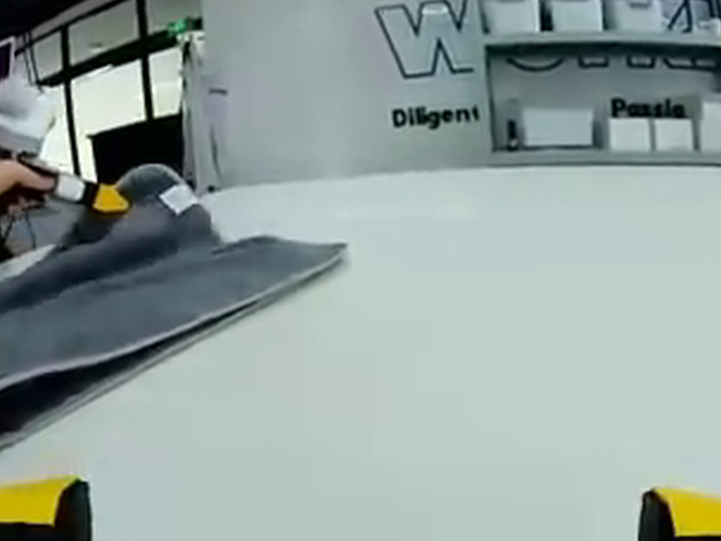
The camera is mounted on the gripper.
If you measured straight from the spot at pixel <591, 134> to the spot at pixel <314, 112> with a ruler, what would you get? around 1.56 m
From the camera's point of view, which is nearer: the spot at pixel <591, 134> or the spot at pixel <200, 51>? the spot at pixel <591, 134>
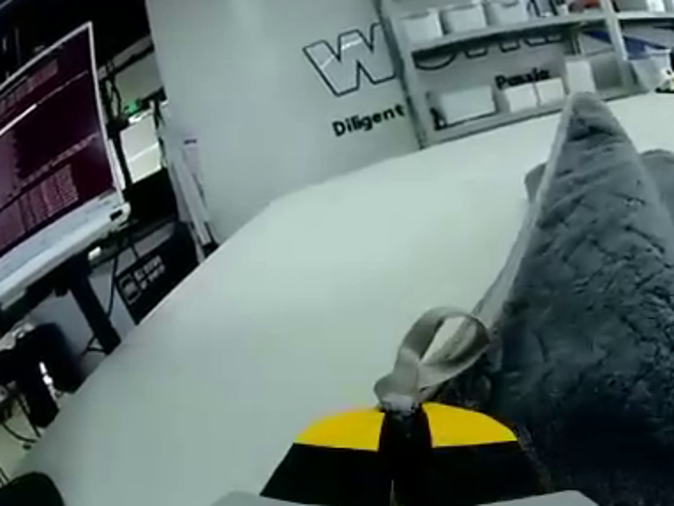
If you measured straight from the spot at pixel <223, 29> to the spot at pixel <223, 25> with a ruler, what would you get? around 0.03 m
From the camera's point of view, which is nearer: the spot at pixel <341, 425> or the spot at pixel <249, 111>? the spot at pixel <341, 425>
